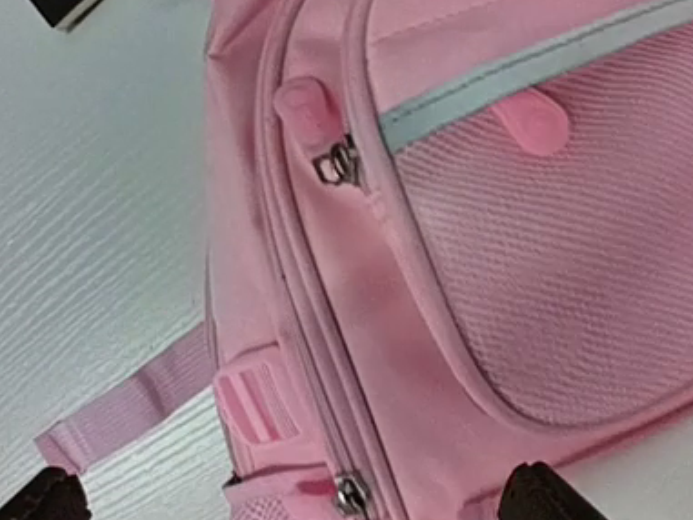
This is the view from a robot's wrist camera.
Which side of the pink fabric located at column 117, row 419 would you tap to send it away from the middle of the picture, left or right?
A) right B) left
A) right
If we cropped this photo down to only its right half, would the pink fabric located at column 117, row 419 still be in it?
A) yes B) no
B) no
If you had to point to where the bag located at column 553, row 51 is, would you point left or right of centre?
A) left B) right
B) right
